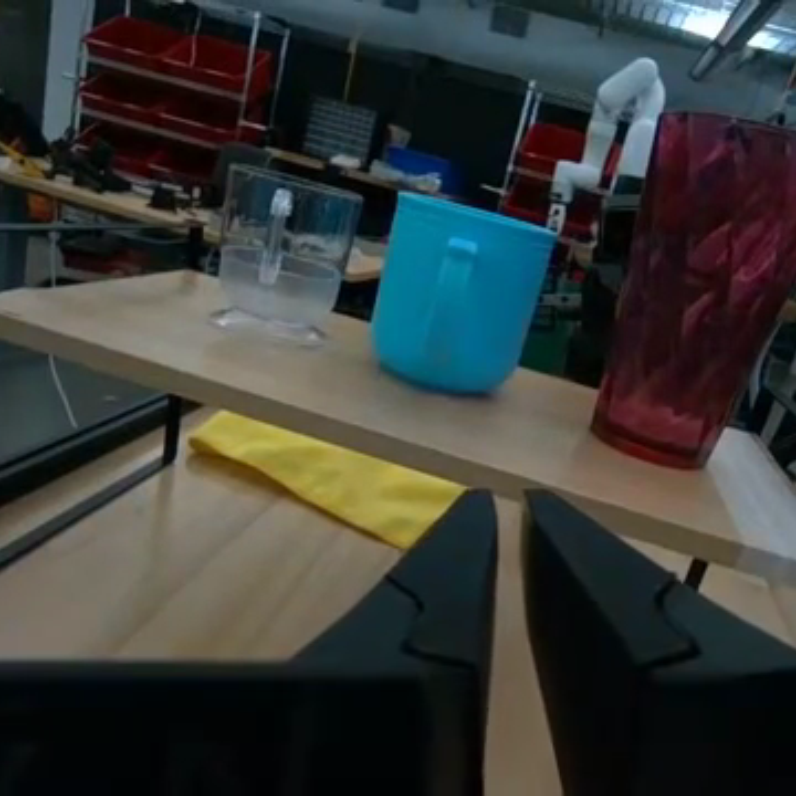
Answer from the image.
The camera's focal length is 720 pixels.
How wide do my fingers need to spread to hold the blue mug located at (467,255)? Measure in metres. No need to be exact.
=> My estimate is 0.08 metres.
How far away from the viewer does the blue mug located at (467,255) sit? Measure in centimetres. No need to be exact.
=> Close to 34 centimetres.
